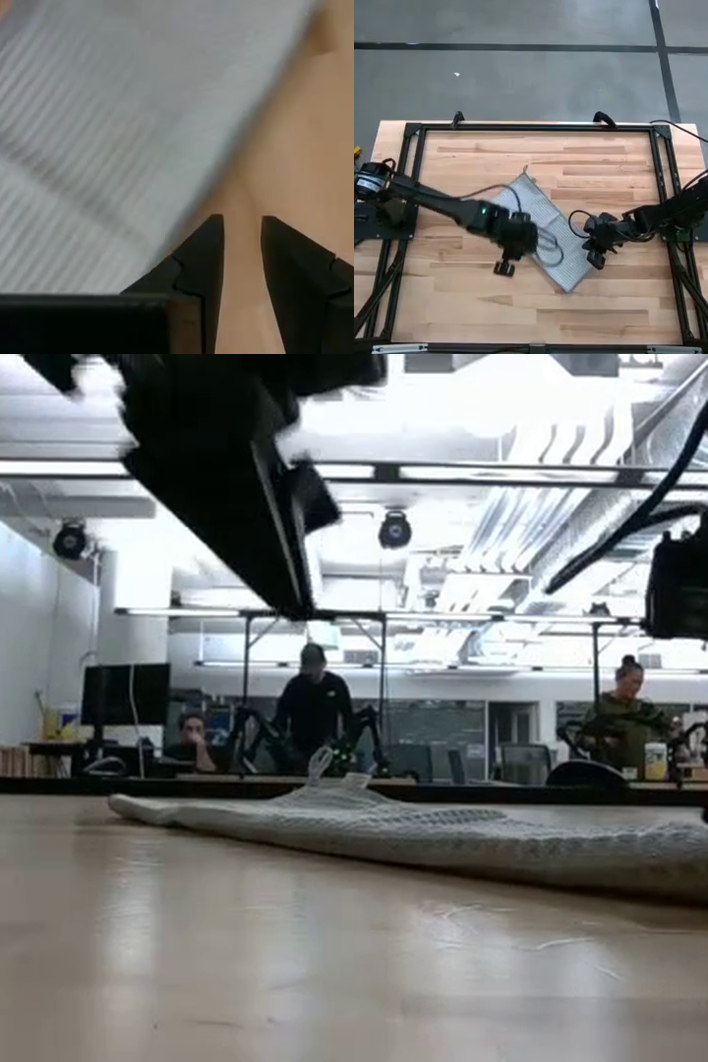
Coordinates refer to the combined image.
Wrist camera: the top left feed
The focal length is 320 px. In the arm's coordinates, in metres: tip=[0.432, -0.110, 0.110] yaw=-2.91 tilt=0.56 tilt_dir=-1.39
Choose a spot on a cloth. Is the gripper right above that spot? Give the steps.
Cloth: at (95, 128)
Where the gripper would land: (229, 241)
Offset right in the picture ≈ -0.083 m
Offset up in the picture ≈ 0.070 m
Picture right, in the arm's axes = (cos(yaw), sin(yaw)) = (cos(-2.91), sin(-2.91)) = (-0.973, -0.230)
Picture up, in the arm's axes = (-sin(yaw), cos(yaw)) = (0.230, -0.973)
Move = offset right · picture right + offset up · picture up = -0.083 · (-0.973, -0.230) + 0.070 · (0.230, -0.973) = (0.097, -0.049) m
New position = tip + move = (0.432, -0.110) + (0.097, -0.049) = (0.529, -0.159) m
Distance to move = √(0.097² + (-0.049)²) = 0.109 m
Lined up (within 0.02 m)? 0.109 ≥ 0.02, so no
